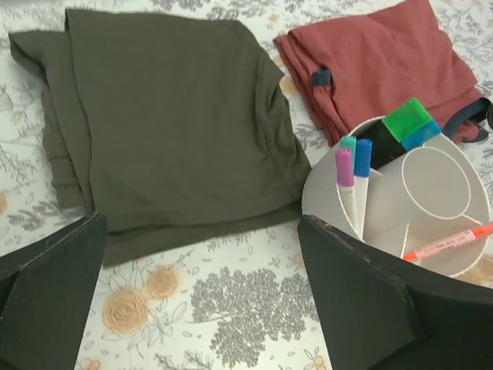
Q: Determine the left-right offset of the pink-orange pen @ x=462, y=239 from the fingertips. Round it.
A: right: 9 in
Q: The pink-orange pen @ x=462, y=239: still ahead of the fingertips after they advance 1.2 in in the direction they face? Yes or no?
A: yes
